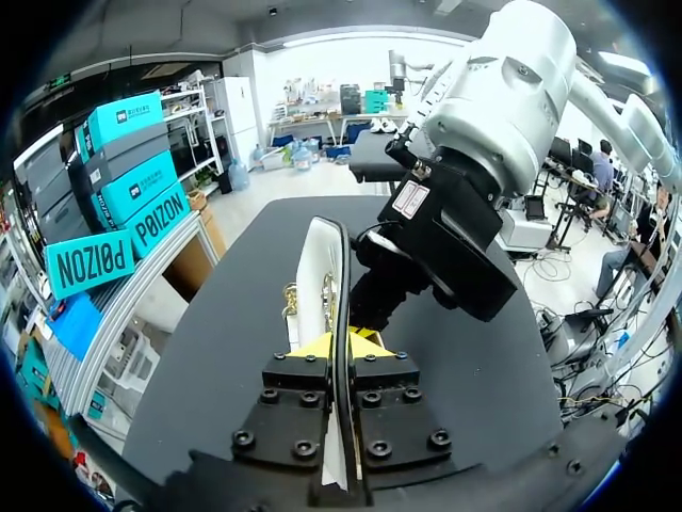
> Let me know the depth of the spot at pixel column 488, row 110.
10 centimetres
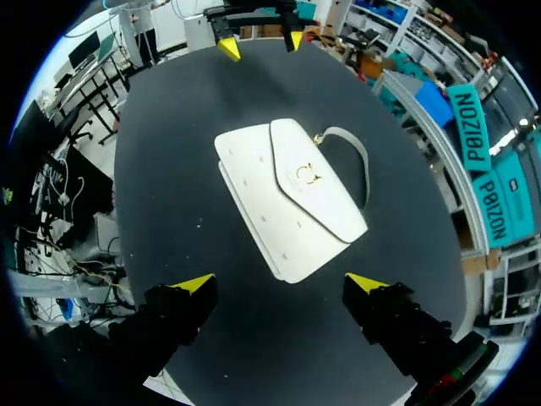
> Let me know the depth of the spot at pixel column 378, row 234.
26 centimetres
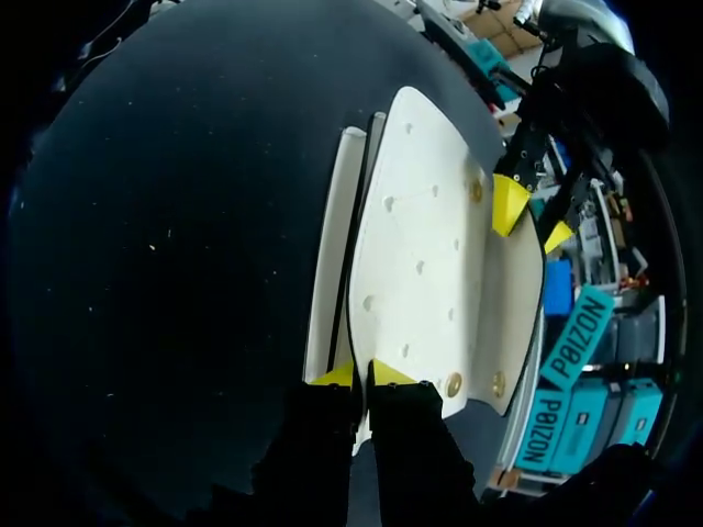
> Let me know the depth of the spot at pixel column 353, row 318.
11 centimetres
